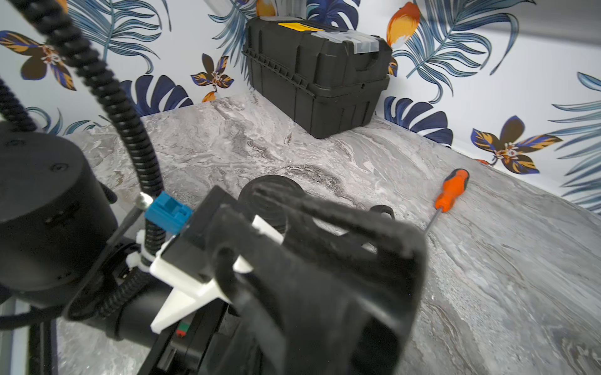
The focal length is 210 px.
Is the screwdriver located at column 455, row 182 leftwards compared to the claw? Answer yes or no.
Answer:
No.
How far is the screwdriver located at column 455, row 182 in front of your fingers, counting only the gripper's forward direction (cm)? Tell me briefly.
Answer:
Looks like 26.3 centimeters.
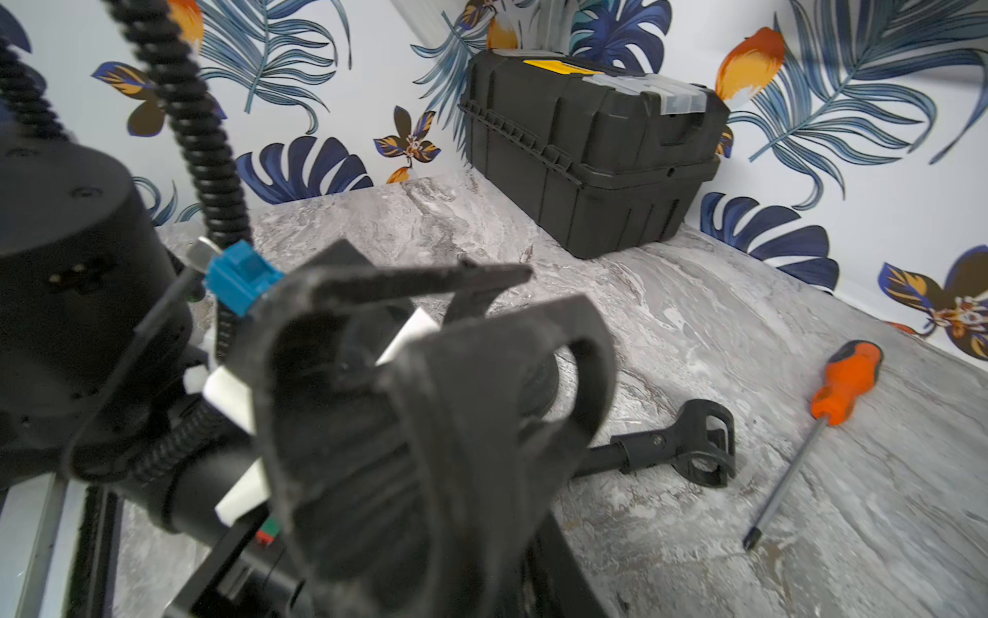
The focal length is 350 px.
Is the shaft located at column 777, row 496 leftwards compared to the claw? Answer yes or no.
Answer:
No.
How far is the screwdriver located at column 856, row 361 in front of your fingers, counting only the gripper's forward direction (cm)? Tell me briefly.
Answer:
Looks like 19.6 centimeters.
